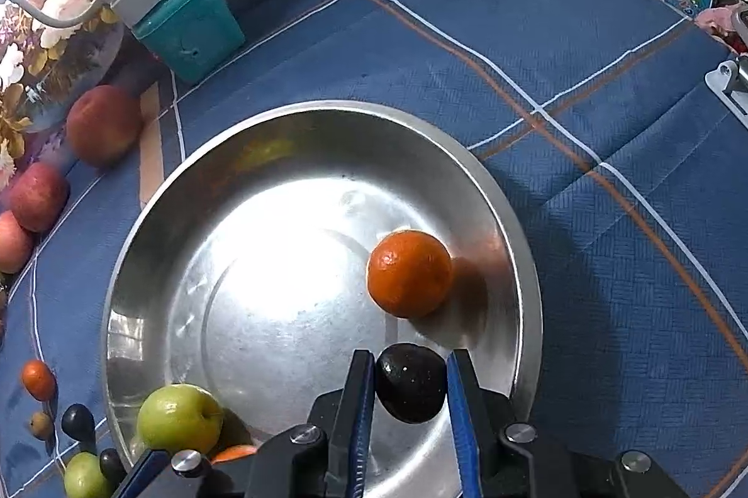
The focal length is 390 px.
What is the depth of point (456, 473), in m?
0.129
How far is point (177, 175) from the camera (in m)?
0.197
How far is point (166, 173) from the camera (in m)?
0.238
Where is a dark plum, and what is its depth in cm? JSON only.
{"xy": [411, 382], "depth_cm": 11.4}
